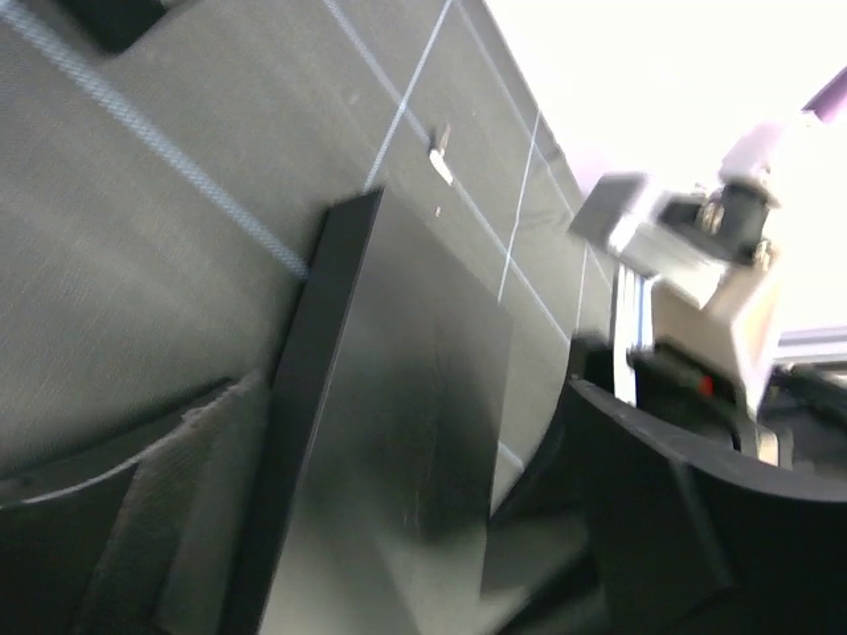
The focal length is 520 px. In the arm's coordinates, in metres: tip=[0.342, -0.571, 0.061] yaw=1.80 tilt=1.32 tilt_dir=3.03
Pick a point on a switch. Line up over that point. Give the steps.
Switch: at (384, 397)
Going straight down, the gripper lands at: (374, 388)
Gap right in the picture ≈ 0.005 m
Gap up in the picture ≈ -0.002 m
Picture right, in the arm's axes = (cos(yaw), sin(yaw)) = (cos(1.80), sin(1.80)) = (-0.227, 0.974)
Picture up, in the arm's axes = (-sin(yaw), cos(yaw)) = (-0.974, -0.227)
Move = gap right × picture right + gap up × picture up = 0.005 × (-0.227, 0.974) + (-0.002) × (-0.974, -0.227) = (0.001, 0.005) m
New position = tip + move = (0.342, -0.571) + (0.001, 0.005) = (0.343, -0.566) m
Distance to move = √(0.001² + 0.005²) = 0.005 m
Lined up before moving (within 0.02 m)? 0.005 < 0.02, so yes
